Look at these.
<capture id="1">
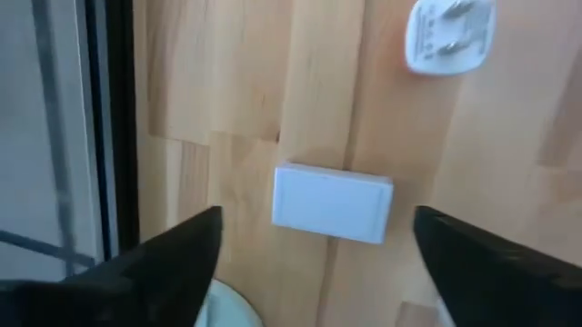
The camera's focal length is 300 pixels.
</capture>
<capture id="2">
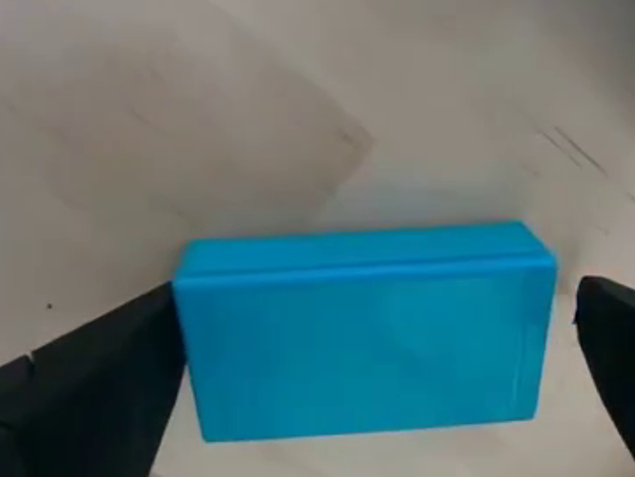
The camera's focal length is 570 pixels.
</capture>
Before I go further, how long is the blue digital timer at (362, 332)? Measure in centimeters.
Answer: 6.3cm
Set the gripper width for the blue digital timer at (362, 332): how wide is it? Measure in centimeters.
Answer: 3.8cm
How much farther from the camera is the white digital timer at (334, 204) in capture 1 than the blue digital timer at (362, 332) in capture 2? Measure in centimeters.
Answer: 6.5cm
